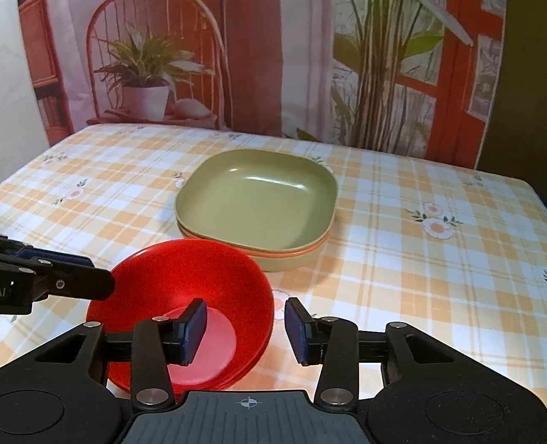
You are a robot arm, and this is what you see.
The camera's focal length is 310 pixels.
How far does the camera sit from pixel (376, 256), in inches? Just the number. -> 11.6
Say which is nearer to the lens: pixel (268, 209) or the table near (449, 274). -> table near (449, 274)
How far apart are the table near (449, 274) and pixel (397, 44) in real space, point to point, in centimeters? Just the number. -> 38.5
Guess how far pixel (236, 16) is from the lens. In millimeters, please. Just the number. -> 494
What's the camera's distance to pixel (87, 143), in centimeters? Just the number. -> 53.6
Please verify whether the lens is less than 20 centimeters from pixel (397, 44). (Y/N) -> N
